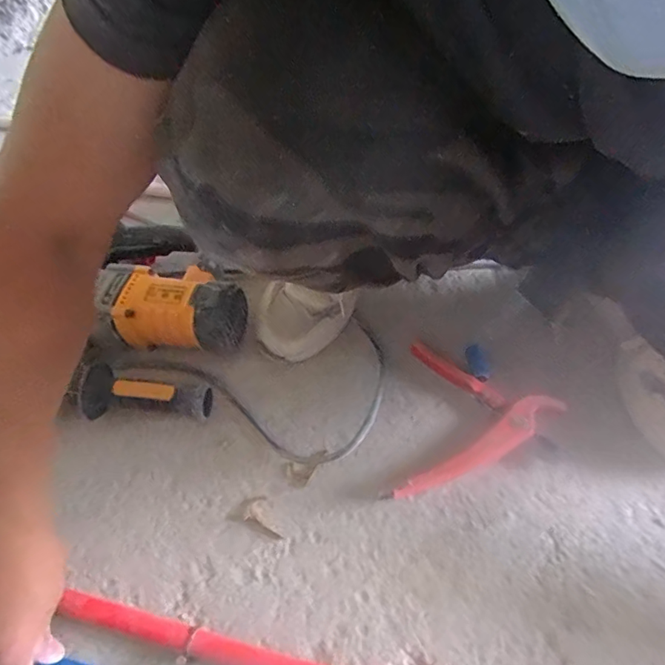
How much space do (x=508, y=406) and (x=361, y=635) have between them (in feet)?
0.889

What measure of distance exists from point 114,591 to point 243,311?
32.2 cm

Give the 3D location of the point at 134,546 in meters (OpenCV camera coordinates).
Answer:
(-0.195, 0.211, 0.471)

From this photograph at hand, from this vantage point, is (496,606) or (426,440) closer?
(496,606)

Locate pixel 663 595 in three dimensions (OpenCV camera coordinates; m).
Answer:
(0.297, 0.236, 0.430)

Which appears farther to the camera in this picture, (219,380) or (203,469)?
(219,380)

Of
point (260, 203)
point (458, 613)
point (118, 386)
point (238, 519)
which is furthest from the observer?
point (118, 386)

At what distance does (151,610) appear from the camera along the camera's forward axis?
1.414 ft

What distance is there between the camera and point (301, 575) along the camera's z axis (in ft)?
1.475

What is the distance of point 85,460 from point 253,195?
45.0cm

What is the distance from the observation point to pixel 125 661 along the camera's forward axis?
1.324 feet

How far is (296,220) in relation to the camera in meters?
0.200

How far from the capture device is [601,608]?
1.387ft

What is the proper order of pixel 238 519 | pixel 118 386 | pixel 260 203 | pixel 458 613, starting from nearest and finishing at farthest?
pixel 260 203
pixel 458 613
pixel 238 519
pixel 118 386

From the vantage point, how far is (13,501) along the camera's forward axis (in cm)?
35.9

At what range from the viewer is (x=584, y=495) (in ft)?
1.585

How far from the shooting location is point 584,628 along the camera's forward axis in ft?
1.358

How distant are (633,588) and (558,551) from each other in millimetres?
66

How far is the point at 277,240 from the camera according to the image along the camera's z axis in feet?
0.696

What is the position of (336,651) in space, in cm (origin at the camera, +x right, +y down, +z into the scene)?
(0.3, 27.4, 41.1)

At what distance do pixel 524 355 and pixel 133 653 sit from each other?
496 mm

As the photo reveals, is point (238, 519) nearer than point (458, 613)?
No

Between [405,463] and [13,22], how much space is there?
1493mm
